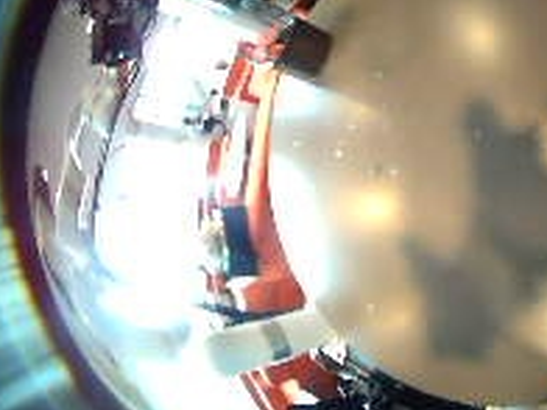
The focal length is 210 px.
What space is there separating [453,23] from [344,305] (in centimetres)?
41.9

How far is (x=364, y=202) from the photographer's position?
259 mm

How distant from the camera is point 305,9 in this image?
6.476 ft

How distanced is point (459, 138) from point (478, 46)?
10.5 cm

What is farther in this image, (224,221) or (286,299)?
(286,299)

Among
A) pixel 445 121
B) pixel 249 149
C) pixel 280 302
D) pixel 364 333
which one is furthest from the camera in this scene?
pixel 249 149

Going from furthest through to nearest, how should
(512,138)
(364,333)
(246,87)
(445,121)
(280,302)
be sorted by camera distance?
1. (246,87)
2. (280,302)
3. (364,333)
4. (445,121)
5. (512,138)

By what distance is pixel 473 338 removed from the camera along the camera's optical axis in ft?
0.430

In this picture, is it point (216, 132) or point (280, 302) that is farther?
point (216, 132)

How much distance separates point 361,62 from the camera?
0.259m

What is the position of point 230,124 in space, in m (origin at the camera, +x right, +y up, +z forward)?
(-0.933, 1.471, 4.262)

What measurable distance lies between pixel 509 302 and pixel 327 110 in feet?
1.208

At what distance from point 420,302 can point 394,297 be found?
0.035m

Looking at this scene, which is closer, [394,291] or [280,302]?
[394,291]

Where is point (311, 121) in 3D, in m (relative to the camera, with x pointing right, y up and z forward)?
(0.061, 0.156, 0.387)

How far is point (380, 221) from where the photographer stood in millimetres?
232

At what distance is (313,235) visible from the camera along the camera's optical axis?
38.0cm

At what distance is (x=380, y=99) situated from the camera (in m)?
0.223

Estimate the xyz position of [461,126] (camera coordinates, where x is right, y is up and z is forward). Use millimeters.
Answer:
(162, 68, 126)

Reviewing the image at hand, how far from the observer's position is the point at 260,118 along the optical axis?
1.131 metres

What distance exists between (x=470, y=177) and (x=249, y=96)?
294.5cm

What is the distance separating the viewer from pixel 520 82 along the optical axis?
64 mm

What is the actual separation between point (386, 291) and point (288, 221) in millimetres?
268
